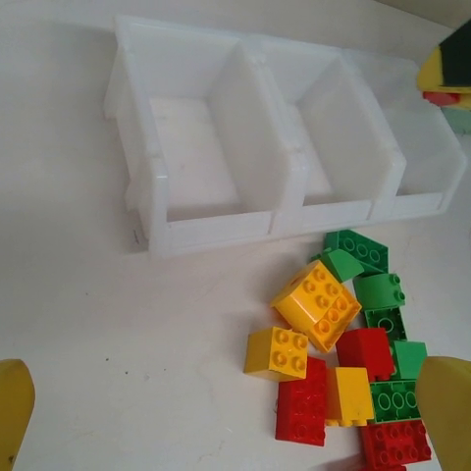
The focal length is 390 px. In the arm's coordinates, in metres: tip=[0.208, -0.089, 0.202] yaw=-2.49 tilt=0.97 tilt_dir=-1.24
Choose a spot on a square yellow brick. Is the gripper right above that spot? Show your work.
Square yellow brick: at (277, 350)
Spot straight below the gripper: (99, 406)
Offset right in the image: about 0.114 m
Offset up in the image: about 0.037 m
Image right, in the arm's axes = (cos(yaw), sin(yaw)) = (cos(-2.49), sin(-2.49)) = (-0.795, -0.606)
Image up, in the arm's axes = (-sin(yaw), cos(yaw)) = (0.606, -0.795)
Move = offset right * image right + offset up * image up = 0.114 * (-0.795, -0.606) + 0.037 * (0.606, -0.795) = (-0.068, -0.098) m
New position = tip + move = (0.208, -0.089) + (-0.068, -0.098) = (0.140, -0.187) m
Length of the move = sqrt((-0.068)^2 + (-0.098)^2) = 0.119 m
Lined up (within 0.02 m)? 0.119 >= 0.02, so no
